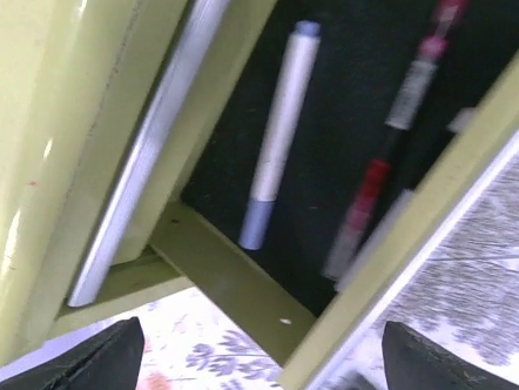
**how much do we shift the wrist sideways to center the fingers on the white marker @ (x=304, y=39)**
That's 2.0 cm right.

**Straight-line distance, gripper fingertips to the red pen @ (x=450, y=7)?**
About 17.2 cm straight-line.

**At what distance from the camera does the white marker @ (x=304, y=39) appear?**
The depth is 25.2 cm.

